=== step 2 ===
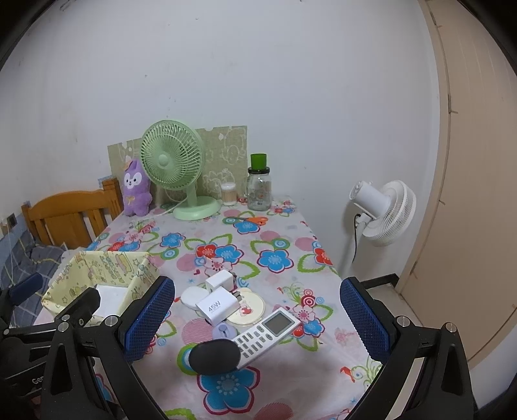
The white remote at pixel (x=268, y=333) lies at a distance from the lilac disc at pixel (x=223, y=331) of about 69 millimetres.
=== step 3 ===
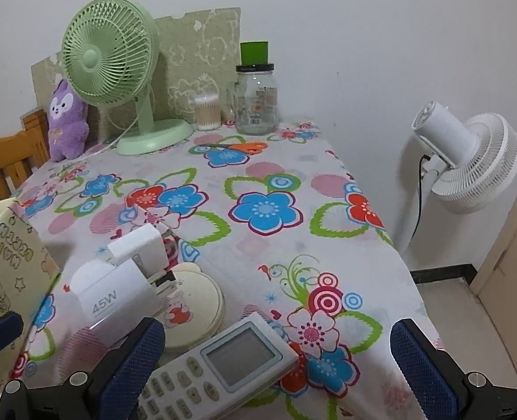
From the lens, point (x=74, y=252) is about 260 millimetres away.
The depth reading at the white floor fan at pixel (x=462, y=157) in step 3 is 482 millimetres.
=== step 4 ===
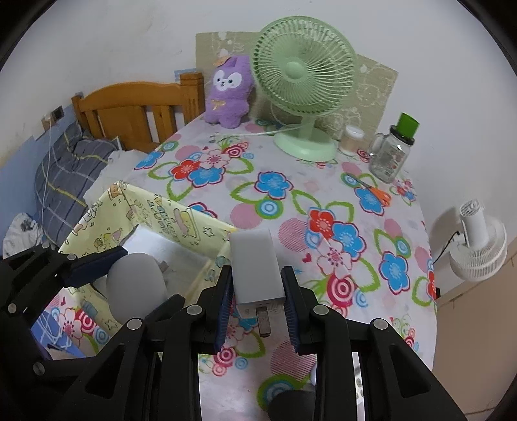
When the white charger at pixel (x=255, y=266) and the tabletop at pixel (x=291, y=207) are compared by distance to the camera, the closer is the white charger.
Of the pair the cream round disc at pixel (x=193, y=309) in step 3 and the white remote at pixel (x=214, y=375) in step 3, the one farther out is the cream round disc.
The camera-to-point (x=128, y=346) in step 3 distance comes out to 81 millimetres.
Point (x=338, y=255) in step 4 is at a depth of 298 millimetres.
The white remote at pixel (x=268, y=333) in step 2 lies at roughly 257 millimetres from the camera.
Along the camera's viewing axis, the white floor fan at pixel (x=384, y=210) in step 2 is 649 millimetres out.
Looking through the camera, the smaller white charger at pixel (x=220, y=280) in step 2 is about 334 millimetres away.
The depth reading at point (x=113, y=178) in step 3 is 408 millimetres.
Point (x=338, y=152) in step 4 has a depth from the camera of 490 millimetres.
